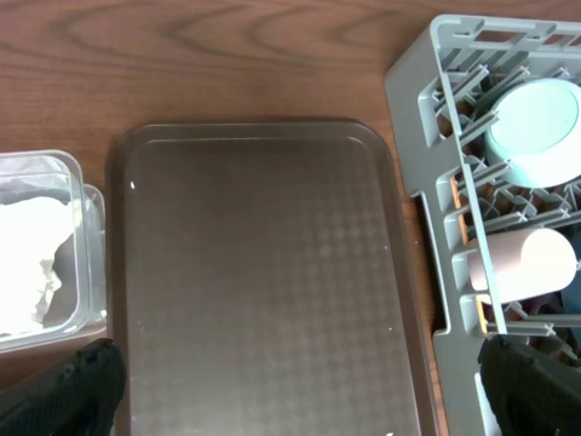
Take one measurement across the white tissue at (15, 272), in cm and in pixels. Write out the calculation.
Physical size ≈ 10.6 cm
Edge pixels: (10, 333), (21, 203)
Size in pixels = √((21 − 10)² + (333 − 203)²) = 130 px
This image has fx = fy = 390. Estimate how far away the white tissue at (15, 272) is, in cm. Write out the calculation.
Distance from the camera = focal length × physical size / size in pixels = 390 × 10.6 / 130 = 31.8 cm
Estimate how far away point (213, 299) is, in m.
0.379
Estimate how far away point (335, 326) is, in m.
0.399
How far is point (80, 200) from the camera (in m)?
0.316
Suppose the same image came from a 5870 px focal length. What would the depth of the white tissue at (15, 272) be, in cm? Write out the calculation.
Distance from the camera = focal length × physical size / size in pixels = 5870 × 10.6 / 130 = 478.6 cm
